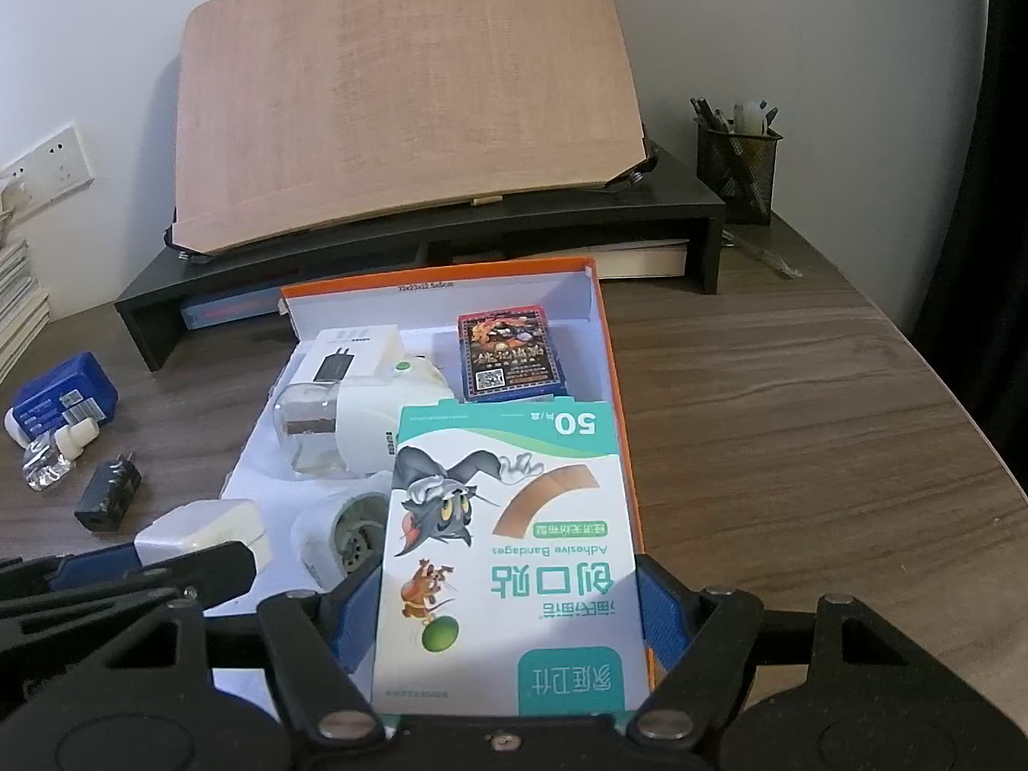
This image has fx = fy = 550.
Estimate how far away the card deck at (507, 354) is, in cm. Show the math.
Physical size ≈ 5.5 cm
Edges: (462, 360), (553, 349)
Size in the image = √((553 − 462)² + (360 − 349)²) = 92 px
Depth = focal length × physical size ÷ size in the image = 550 × 5.5 ÷ 92 = 32.9 cm
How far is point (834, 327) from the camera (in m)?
0.349
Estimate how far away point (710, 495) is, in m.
0.260
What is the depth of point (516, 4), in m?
0.340
